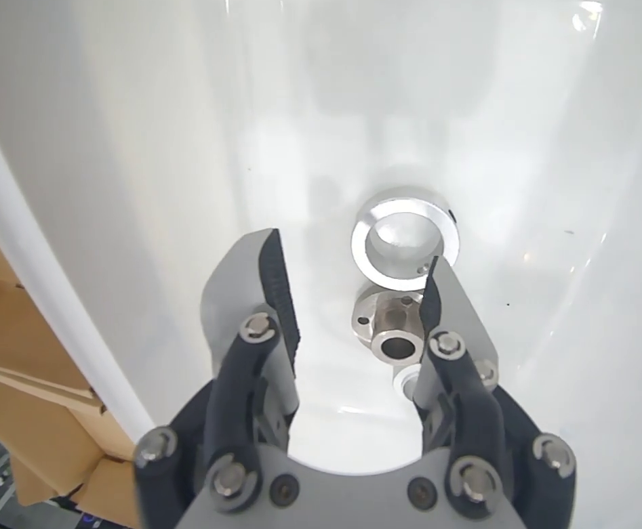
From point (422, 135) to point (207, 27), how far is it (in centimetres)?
9.7

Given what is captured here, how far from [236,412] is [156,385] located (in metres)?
0.188

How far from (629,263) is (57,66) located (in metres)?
0.271

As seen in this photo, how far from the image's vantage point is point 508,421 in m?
0.075

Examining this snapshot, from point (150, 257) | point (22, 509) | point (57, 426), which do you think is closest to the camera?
point (150, 257)

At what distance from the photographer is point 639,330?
154 mm

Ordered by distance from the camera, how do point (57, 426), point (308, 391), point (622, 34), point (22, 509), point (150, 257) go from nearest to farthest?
point (622, 34)
point (150, 257)
point (308, 391)
point (57, 426)
point (22, 509)

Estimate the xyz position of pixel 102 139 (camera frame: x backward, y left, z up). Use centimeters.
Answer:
(-16.6, 10.9, 6.2)

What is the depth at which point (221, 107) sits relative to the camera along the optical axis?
0.148 m

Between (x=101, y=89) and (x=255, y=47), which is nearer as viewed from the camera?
(x=255, y=47)

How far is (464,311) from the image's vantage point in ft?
0.329

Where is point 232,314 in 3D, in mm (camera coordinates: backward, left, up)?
(-100, 27, -15)

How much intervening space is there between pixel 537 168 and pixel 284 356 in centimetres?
12.5

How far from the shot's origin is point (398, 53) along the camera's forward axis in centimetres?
11.8

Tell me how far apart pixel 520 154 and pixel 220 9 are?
0.133 m

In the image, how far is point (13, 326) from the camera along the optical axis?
8.91 inches

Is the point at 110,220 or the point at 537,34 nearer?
the point at 537,34

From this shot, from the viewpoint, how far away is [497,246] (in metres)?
0.149

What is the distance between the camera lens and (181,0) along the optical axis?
0.417 feet

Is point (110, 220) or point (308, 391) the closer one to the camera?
point (110, 220)

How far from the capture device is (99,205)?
0.561ft

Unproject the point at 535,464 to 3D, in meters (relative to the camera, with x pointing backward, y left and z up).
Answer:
(-0.063, -0.046, -0.043)

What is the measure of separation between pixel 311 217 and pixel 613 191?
0.137m
